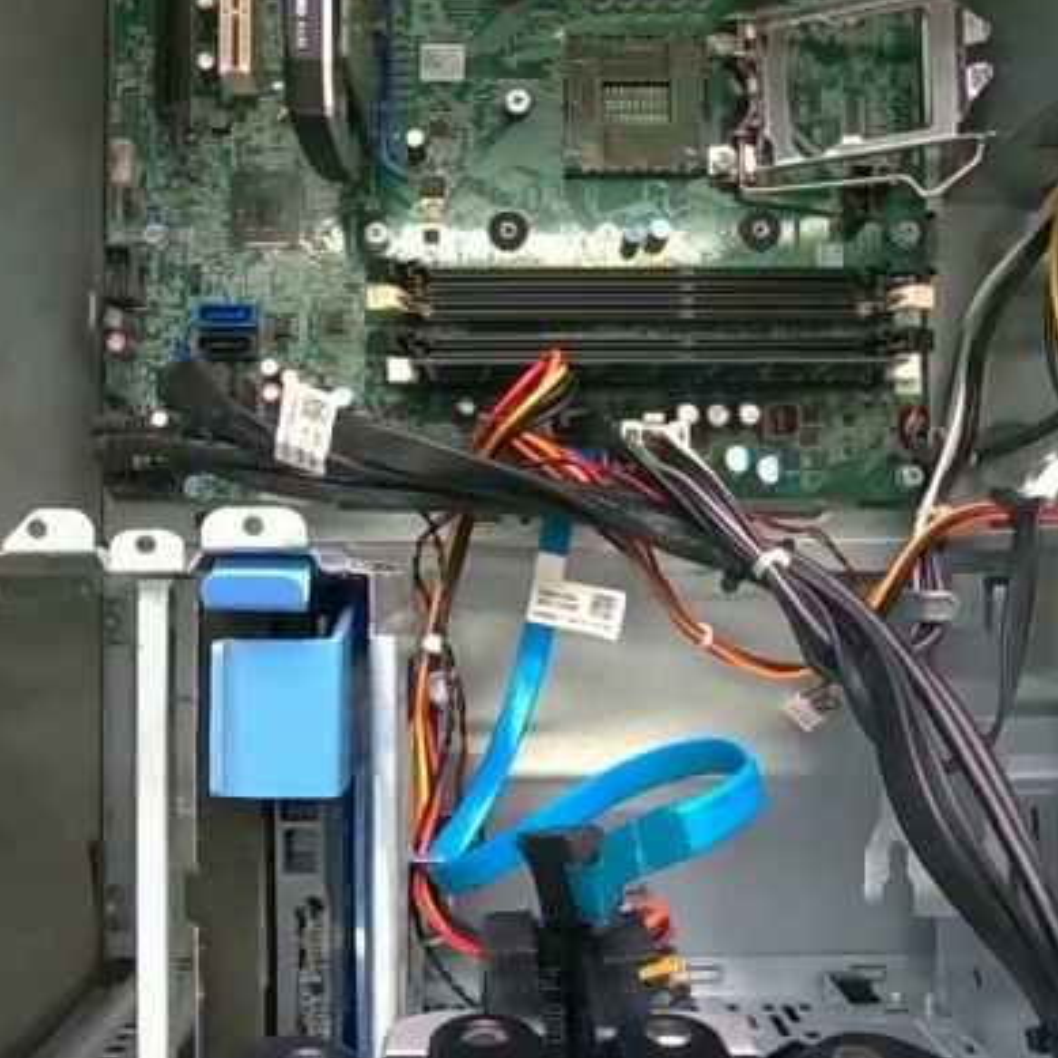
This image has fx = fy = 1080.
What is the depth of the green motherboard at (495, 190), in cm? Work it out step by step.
Physical span ≈ 24.0 cm
Edges: (111, 187), (916, 195)
Apparent span = sqrt((916 - 111)^2 + (195 - 187)^2) = 805 px
Distance = focal length * physical span / apparent span = 1080 * 24.0 / 805 = 32.2 cm
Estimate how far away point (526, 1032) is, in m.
0.12
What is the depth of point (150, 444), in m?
0.27
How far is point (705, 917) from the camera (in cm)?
33.3
